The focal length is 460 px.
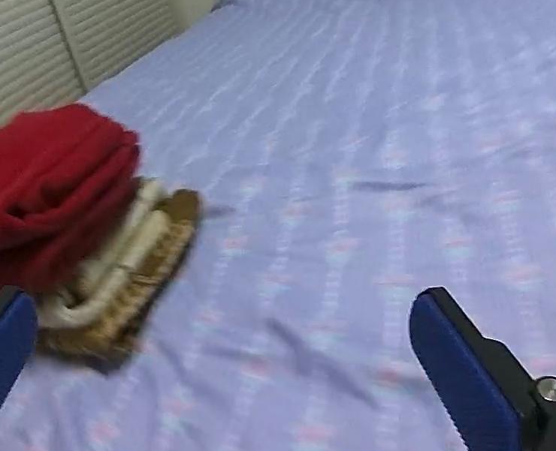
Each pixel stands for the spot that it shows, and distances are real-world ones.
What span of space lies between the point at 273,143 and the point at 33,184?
0.281 metres

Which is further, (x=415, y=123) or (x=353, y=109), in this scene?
(x=353, y=109)

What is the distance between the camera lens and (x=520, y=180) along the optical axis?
360 mm

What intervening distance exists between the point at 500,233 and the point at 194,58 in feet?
2.635

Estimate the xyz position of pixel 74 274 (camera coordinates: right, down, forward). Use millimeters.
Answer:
(-153, 41, 326)

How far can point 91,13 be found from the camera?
1.635m

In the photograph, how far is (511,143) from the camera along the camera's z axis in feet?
1.311

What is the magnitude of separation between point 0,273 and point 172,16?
2.226 metres

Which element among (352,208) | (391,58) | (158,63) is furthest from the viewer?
(158,63)

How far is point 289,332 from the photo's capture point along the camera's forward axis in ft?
1.038

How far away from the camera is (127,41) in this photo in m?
1.871

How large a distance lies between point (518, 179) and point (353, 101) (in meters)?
0.257

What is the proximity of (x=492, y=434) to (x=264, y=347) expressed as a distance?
0.244m

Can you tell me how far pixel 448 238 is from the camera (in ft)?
1.115

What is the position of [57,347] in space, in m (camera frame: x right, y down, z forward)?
(-0.170, 0.103, 0.330)

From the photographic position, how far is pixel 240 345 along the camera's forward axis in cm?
31.7

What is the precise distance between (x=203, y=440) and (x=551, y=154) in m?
0.370

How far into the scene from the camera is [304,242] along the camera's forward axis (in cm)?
37.8

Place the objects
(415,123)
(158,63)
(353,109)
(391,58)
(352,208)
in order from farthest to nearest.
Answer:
(158,63)
(391,58)
(353,109)
(415,123)
(352,208)

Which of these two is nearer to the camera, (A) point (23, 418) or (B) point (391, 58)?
(A) point (23, 418)

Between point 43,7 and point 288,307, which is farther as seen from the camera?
point 43,7

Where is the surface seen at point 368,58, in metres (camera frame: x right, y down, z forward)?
(0.147, -0.257, 0.682)

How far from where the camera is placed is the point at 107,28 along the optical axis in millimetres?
1742
